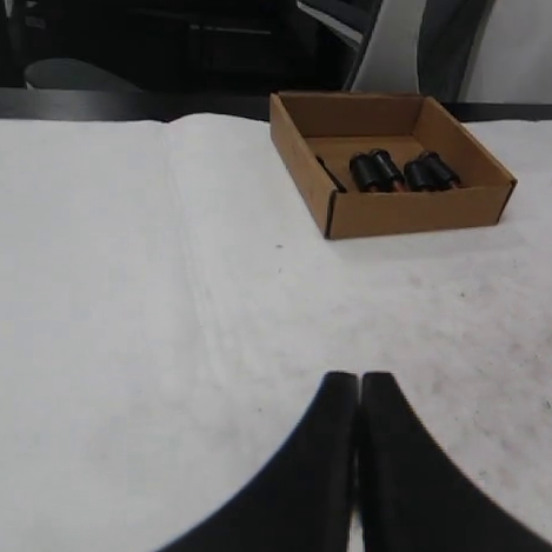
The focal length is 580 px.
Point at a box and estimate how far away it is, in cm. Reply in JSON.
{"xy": [412, 211], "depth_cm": 42.1}
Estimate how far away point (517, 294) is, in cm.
39.9
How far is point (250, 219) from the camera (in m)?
0.412
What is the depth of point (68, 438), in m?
0.256
